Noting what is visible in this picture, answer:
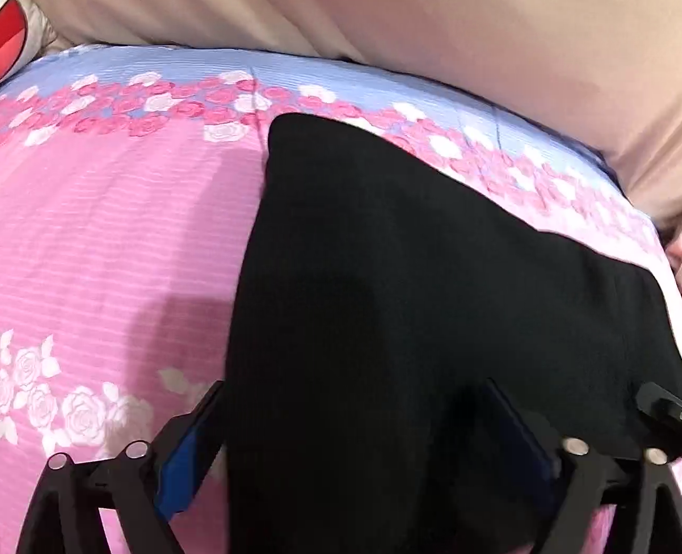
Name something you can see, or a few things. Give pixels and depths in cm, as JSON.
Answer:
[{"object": "black pants", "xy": [409, 315], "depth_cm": 13.0}, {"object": "pink bed", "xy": [92, 241], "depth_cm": 13.8}]

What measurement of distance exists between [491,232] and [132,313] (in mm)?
198

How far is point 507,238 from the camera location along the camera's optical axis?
18.2 centimetres

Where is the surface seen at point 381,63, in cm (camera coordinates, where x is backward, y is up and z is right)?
(-33.4, 26.3, 4.6)

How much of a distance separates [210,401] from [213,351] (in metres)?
0.035

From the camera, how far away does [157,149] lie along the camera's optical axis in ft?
0.622

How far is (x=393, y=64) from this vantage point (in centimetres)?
32.9

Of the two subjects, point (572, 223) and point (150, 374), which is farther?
point (572, 223)

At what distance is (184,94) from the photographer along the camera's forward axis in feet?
0.785

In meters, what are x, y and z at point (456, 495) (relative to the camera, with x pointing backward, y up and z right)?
(-0.094, -0.080, 0.042)

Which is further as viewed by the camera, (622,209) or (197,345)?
(622,209)

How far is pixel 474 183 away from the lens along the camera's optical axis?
0.271 metres

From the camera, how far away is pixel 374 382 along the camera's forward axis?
0.110 metres

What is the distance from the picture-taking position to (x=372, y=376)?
111mm

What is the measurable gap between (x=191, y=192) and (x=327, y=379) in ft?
0.452

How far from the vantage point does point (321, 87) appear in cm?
29.7

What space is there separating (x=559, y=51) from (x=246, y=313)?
0.386 m
